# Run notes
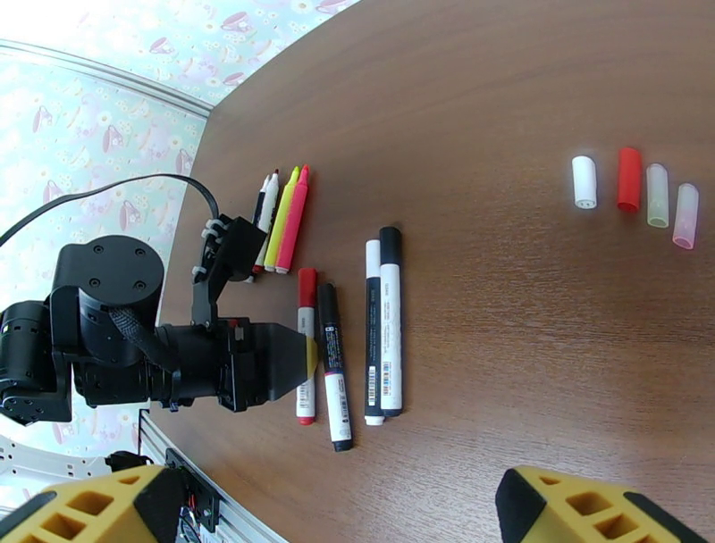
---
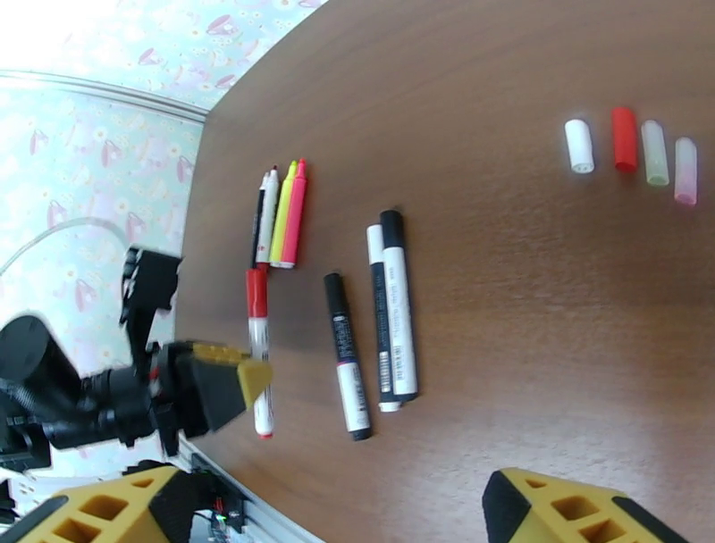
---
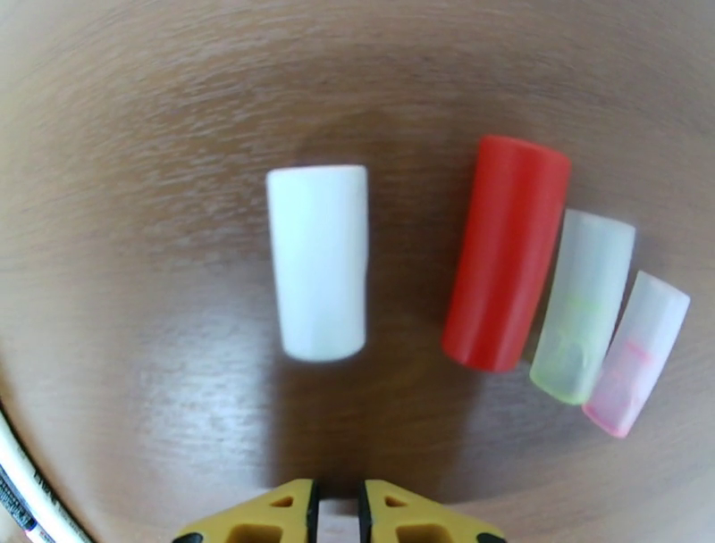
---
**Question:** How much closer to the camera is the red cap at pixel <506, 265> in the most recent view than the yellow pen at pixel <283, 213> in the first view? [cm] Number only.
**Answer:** 34.3

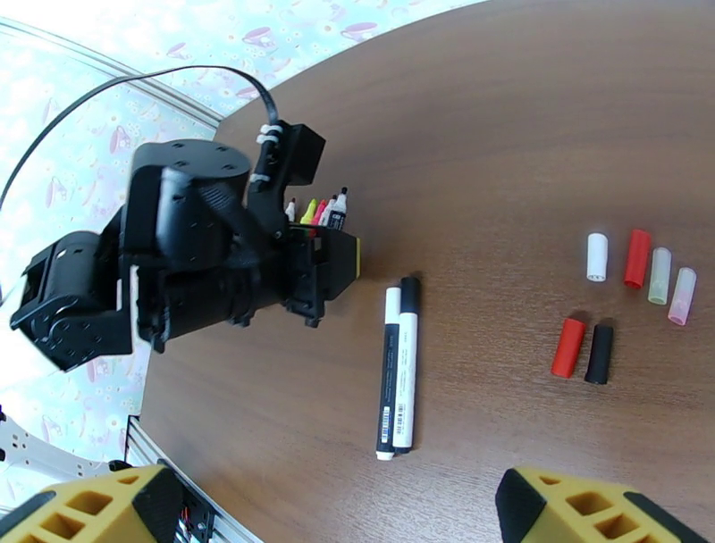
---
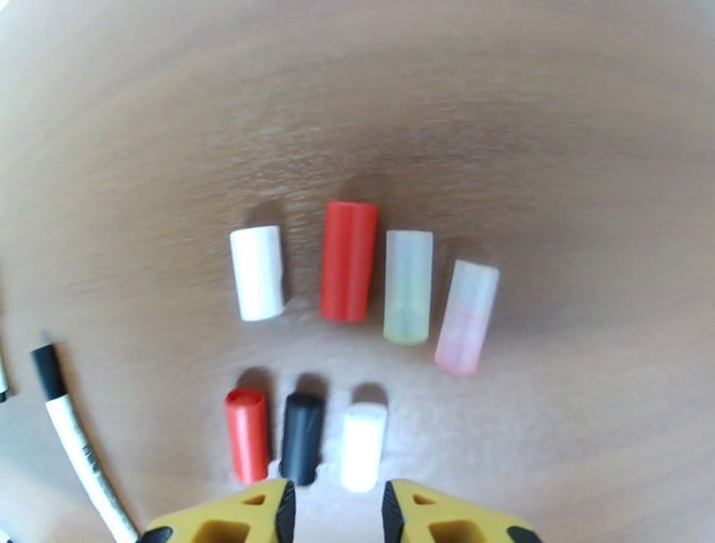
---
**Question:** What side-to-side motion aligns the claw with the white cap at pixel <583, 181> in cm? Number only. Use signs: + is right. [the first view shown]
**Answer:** 14.1

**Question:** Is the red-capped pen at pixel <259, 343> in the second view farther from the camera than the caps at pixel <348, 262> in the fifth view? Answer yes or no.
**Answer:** yes

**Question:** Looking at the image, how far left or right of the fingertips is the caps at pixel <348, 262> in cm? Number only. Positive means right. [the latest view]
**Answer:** -0.2

